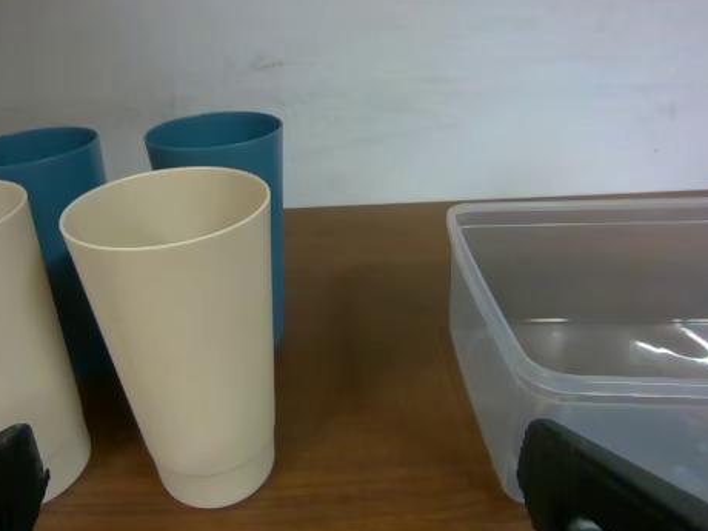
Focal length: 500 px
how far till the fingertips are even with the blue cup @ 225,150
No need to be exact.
22cm

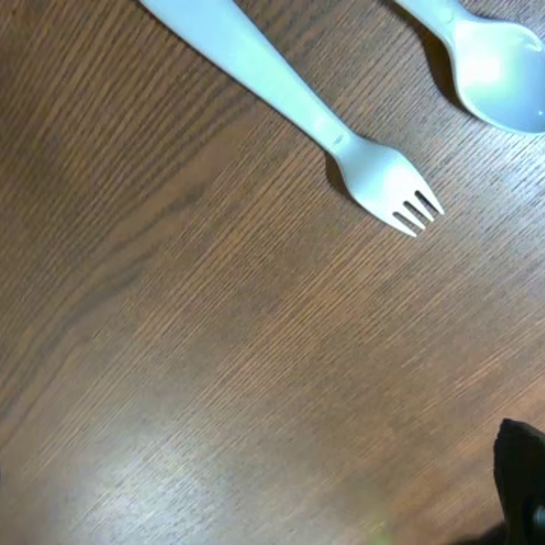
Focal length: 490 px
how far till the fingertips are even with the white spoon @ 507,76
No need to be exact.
13cm

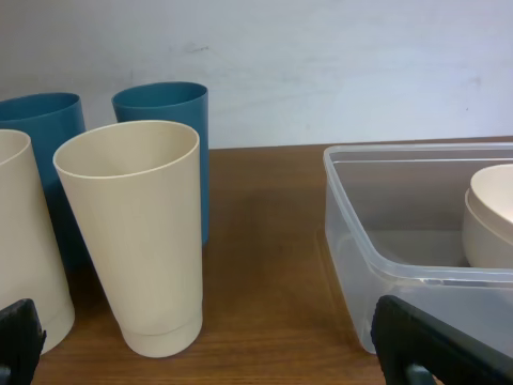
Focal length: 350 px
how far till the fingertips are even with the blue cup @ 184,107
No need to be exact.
22cm

